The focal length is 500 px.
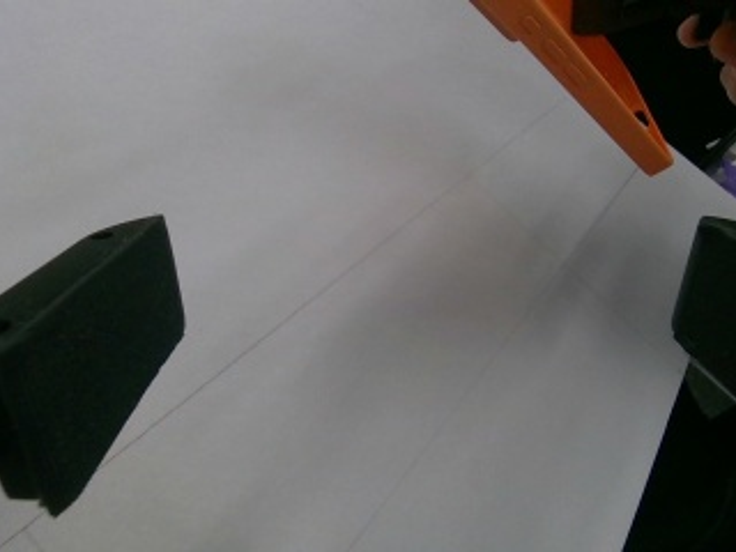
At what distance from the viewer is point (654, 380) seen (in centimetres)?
31.4

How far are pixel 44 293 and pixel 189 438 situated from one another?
0.526 feet

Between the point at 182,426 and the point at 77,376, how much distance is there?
0.156m

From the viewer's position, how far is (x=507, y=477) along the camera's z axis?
24.5cm

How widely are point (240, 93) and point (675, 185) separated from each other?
1.290 feet

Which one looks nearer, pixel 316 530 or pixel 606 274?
pixel 316 530

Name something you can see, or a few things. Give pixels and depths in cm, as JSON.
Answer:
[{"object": "case", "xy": [585, 74], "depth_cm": 16.8}]

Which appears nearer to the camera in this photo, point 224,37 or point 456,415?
point 456,415

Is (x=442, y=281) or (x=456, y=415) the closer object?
(x=456, y=415)

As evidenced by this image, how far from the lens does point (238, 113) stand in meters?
0.309

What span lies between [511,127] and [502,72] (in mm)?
75

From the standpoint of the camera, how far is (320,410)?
0.232 m

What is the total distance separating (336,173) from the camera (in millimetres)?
311

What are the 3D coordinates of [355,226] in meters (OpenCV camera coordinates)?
(-0.007, -0.029, 0.294)

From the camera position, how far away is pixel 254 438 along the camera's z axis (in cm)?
21.6

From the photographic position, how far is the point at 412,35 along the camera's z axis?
0.423 m

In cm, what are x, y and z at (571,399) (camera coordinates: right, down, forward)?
(11.9, 7.2, 28.3)

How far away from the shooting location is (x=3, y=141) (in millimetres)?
247
